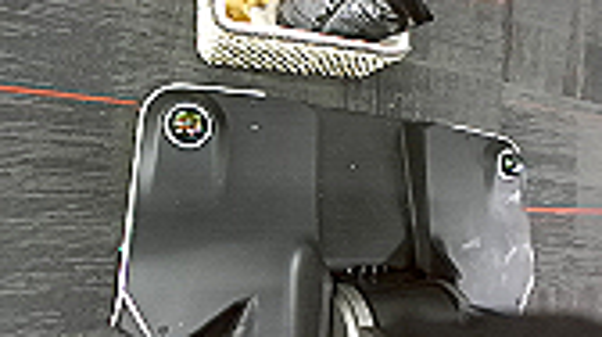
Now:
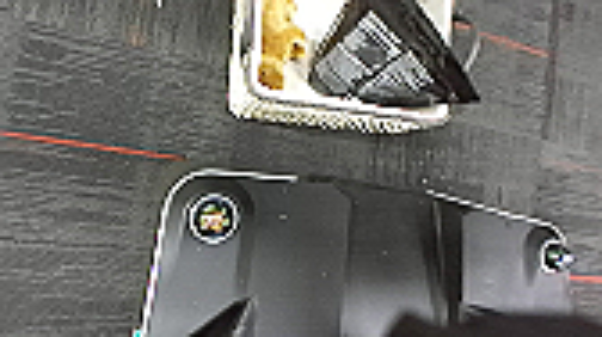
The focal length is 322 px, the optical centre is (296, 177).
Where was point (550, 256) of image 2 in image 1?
[506, 163]
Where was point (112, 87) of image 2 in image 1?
[82, 37]
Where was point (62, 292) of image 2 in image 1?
[47, 238]
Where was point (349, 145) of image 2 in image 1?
[320, 89]
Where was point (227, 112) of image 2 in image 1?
[198, 59]
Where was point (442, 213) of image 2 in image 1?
[406, 132]
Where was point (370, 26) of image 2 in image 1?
out of view
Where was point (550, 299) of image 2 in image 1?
[507, 203]
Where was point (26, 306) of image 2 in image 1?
[13, 253]
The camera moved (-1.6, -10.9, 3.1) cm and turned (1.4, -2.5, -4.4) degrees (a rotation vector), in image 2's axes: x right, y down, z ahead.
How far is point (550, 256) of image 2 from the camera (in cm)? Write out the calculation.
In image 1: (506, 163)
Lens distortion: small
Without the rotation = (506, 163) rotated by (-1.4, 2.5, 4.4) degrees = (527, 188)
Disparity in y = 188 - 256 = -68 px
Pixels from centre = 188 - 177 = 11 px
Depth = (focal length * move down - pixels from centre * move ahead) / disparity = (322 * (-10.9) - 11 * 3.1) / (-68) = (-3509.8 - 34.1) / (-68) = -3543.9 / (-68) = 52.1 cm
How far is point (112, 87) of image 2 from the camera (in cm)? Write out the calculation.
In image 1: (82, 37)
Lens distortion: small
Without the rotation = (82, 37) rotated by (-1.4, 2.5, 4.4) degrees = (114, 35)
Disparity in y = 35 - 87 = -52 px
Pixels from centre = 35 - 177 = -142 px
Depth = (focal length * move down - pixels from centre * move ahead) / disparity = (322 * (-10.9) - (-142) * 3.1) / (-52) = (-3509.8 - (-440.2)) / (-52) = -3069.6 / (-52) = 59.0 cm
